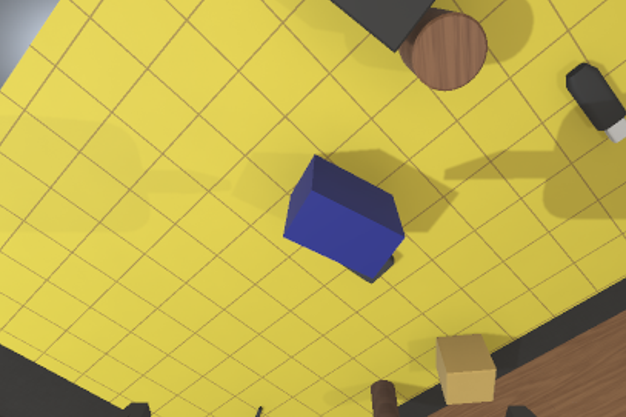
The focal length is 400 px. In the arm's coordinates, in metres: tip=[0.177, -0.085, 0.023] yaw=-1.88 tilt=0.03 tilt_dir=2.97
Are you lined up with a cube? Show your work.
Cube: pixel (465, 370)
Spot straight below the gripper: (328, 225)
Gap right in the image ~ 0.095 m
Gap up in the image ~ -0.125 m
Image right, in the arm's axes = (cos(yaw), sin(yaw)) = (cos(-1.88), sin(-1.88)) = (-0.304, -0.953)
Image up, in the arm's axes = (-sin(yaw), cos(yaw)) = (0.953, -0.304)
Move = gap right * image right + gap up * image up = 0.095 * (-0.304, -0.953) + (-0.125) * (0.953, -0.304) = (-0.148, -0.053) m
Goal = tip + move = (0.177, -0.085) + (-0.148, -0.053) = (0.029, -0.138) m
Distance to move = sqrt((-0.148)**2 + (-0.053)**2) = 0.157 m
Lined up (within 0.02 m)? 0.157 >= 0.02, so no
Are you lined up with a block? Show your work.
Block: pixel (343, 217)
Spot straight below the gripper: (328, 225)
Gap right in the image ~ 0.008 m
Gap up in the image ~ 0.005 m
Image right, in the arm's axes = (cos(yaw), sin(yaw)) = (cos(-1.88), sin(-1.88)) = (-0.304, -0.953)
Image up, in the arm's axes = (-sin(yaw), cos(yaw)) = (0.953, -0.304)
Move = gap right * image right + gap up * image up = 0.008 * (-0.304, -0.953) + 0.005 * (0.953, -0.304) = (0.002, -0.009) m
Goal = tip + move = (0.177, -0.085) + (0.002, -0.009) = (0.179, -0.094) m
Distance to move = sqrt(0.002**2 + (-0.009)**2) = 0.009 m
Lined up (within 0.02 m)? 0.009 < 0.02, so yes
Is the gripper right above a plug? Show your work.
Plug: pixel (597, 100)
Spot straight below the gripper: (328, 225)
Gap right in the image ~ 0.140 m
Gap up in the image ~ 0.054 m
Image right, in the arm's axes = (cos(yaw), sin(yaw)) = (cos(-1.88), sin(-1.88)) = (-0.304, -0.953)
Image up, in the arm's axes = (-sin(yaw), cos(yaw)) = (0.953, -0.304)
Move = gap right * image right + gap up * image up = 0.140 * (-0.304, -0.953) + 0.054 * (0.953, -0.304) = (0.009, -0.150) m
Goal = tip + move = (0.177, -0.085) + (0.009, -0.150) = (0.186, -0.235) m
Distance to move = sqrt(0.009**2 + (-0.150)**2) = 0.150 m
Lined up (within 0.02 m)? 0.150 >= 0.02, so no
